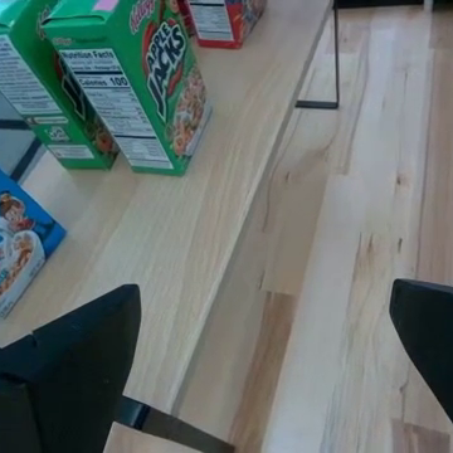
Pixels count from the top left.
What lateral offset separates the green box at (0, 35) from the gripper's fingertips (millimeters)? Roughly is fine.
138 left
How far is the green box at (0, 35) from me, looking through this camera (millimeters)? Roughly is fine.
227
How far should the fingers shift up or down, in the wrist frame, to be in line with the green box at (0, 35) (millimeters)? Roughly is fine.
81 up
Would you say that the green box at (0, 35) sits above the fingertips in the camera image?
yes
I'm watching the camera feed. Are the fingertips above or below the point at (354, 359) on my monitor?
above
